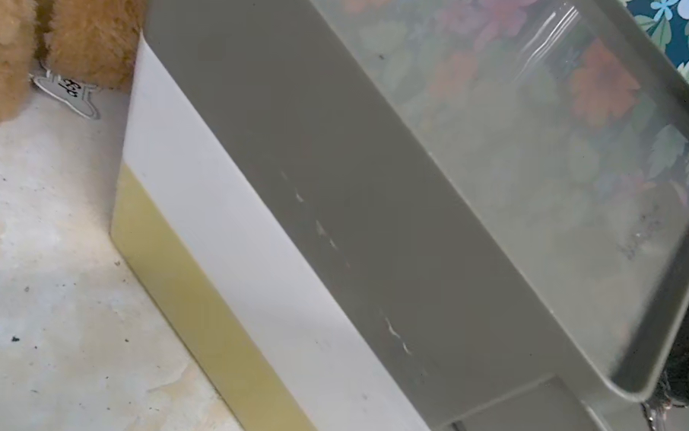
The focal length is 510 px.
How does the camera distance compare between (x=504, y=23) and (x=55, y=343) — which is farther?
(x=55, y=343)

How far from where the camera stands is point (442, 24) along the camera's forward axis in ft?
0.590

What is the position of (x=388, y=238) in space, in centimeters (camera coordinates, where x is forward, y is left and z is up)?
(15.1, -1.4, -0.7)

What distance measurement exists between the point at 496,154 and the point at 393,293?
52 mm

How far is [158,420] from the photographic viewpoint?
27.4 cm

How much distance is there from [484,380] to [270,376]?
0.408ft

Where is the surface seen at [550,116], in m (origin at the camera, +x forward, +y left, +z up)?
(0.182, -0.076, 0.034)

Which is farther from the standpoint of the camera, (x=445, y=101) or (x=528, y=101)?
(x=528, y=101)

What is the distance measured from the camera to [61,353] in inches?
10.75

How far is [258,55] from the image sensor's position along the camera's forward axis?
16.2cm

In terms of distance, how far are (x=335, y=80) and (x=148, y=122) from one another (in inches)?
4.50

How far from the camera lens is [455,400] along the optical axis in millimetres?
155

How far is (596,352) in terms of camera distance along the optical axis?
131mm

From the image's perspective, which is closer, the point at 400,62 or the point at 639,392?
the point at 639,392

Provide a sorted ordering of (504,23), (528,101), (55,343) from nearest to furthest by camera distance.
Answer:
(528,101) < (504,23) < (55,343)

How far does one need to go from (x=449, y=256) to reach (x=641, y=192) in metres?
0.098

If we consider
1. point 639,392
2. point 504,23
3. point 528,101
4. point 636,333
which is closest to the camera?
point 639,392

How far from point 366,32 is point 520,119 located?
2.32 inches

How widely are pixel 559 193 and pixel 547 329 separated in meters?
0.054

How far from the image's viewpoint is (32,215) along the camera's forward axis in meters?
0.304

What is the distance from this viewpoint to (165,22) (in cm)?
19.1

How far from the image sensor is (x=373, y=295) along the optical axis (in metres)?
0.165

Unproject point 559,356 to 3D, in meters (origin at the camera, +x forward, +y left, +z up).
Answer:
(0.122, -0.054, -0.033)
